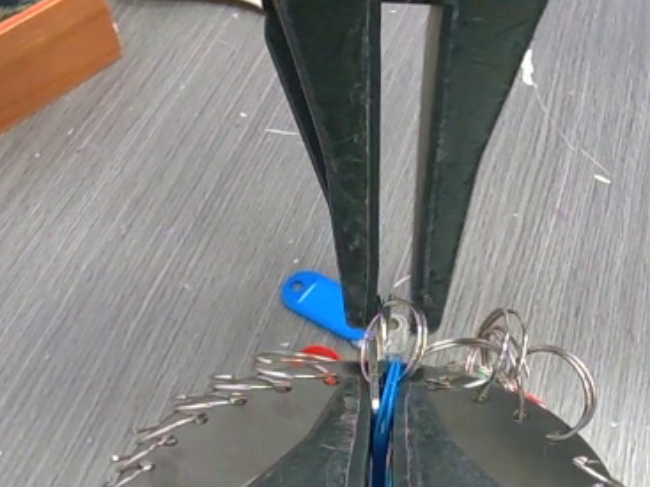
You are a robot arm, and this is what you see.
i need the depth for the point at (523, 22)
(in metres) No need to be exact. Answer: Maybe 0.11m.
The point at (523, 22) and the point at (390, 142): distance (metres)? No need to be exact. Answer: That's roughly 0.27m.
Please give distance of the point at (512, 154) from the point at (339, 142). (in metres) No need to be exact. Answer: It comes to 0.27m.
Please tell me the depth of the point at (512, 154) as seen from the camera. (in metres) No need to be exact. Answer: The camera is 0.37m from the point at (512, 154).
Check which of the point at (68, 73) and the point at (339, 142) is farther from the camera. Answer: I think the point at (68, 73).
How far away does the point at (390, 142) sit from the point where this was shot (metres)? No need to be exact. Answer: 0.38m, roughly.
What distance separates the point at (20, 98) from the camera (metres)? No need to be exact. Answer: About 0.39m from the camera.
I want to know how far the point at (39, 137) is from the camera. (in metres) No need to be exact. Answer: Looks like 0.39m.
